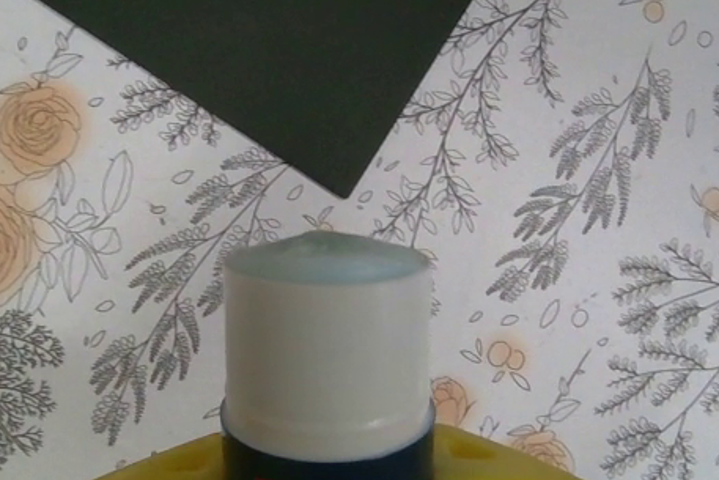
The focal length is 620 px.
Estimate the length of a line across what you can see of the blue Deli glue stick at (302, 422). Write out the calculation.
Physical size: about 2.3 cm
Edges: (222, 422), (431, 422)
Size in pixels = 431 - 222 = 209 px
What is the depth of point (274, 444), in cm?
6.2
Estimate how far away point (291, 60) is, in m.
0.206
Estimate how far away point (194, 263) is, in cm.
19.8
